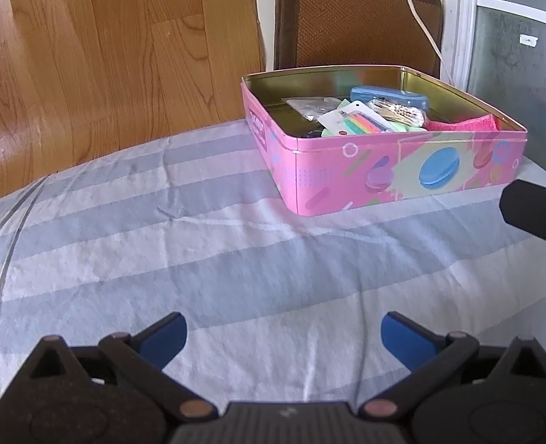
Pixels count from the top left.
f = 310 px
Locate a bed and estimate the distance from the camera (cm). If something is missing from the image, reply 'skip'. (154, 248), 25.5 centimeters
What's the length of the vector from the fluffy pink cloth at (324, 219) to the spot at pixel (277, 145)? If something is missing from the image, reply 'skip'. skip
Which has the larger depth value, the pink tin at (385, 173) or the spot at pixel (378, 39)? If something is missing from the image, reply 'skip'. The spot at pixel (378, 39)
